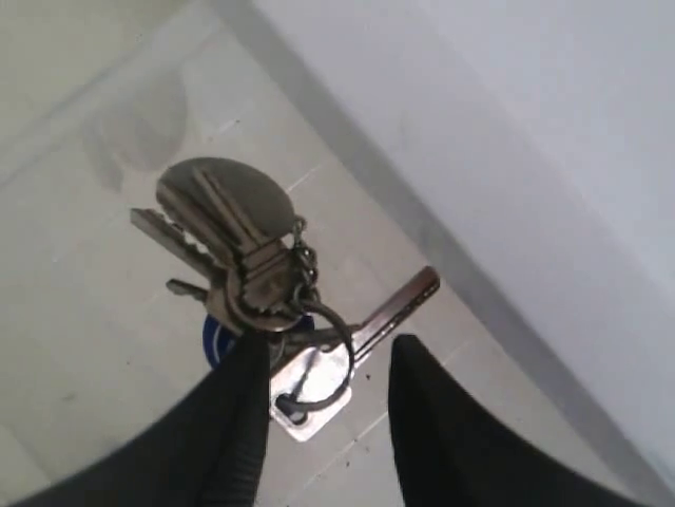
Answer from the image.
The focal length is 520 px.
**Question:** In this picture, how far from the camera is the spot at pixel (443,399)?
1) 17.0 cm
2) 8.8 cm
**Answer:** 2)

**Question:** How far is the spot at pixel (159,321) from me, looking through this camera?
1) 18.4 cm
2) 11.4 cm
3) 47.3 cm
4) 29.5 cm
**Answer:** 4)

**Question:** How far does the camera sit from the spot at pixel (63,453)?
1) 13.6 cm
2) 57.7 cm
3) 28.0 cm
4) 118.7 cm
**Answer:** 3)

